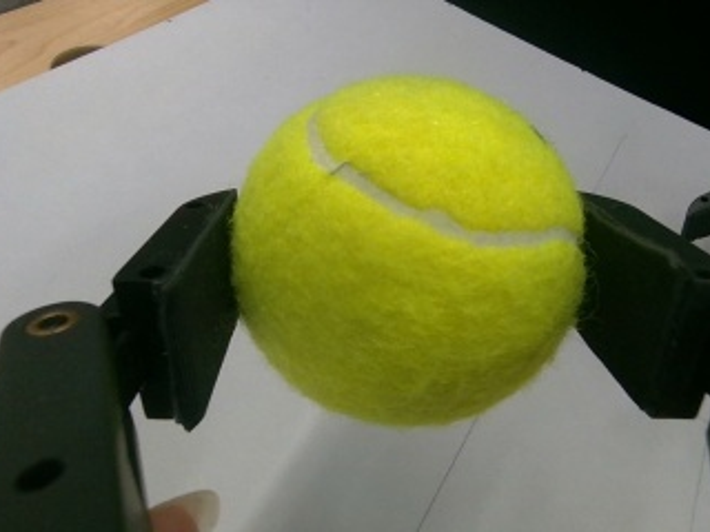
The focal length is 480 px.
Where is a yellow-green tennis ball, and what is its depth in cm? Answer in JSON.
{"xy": [407, 218], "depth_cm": 7.5}
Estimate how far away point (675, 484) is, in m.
0.200
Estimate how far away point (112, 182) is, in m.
0.239
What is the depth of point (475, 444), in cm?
19.4
